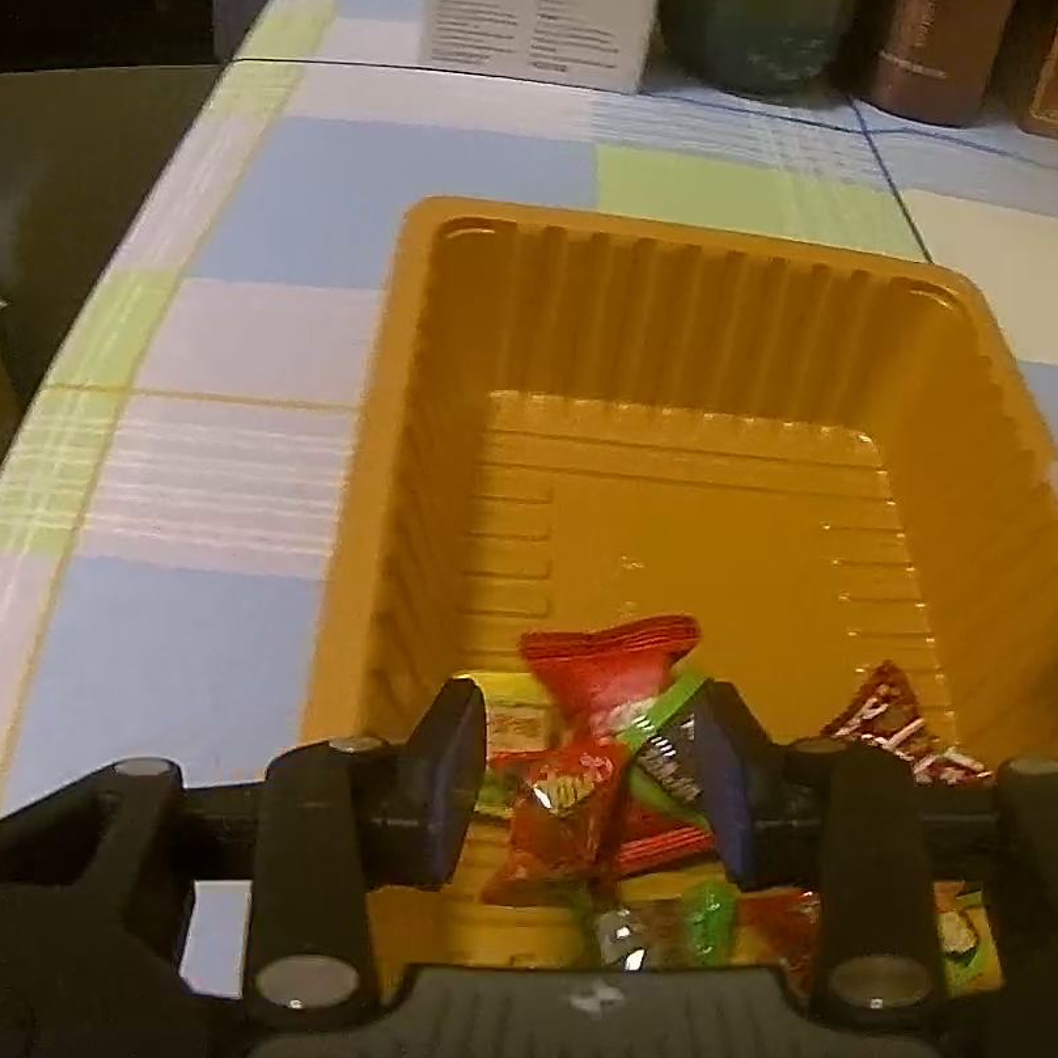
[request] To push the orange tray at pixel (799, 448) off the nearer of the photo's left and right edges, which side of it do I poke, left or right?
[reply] left
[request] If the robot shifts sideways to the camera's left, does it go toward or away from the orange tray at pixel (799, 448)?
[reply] away from
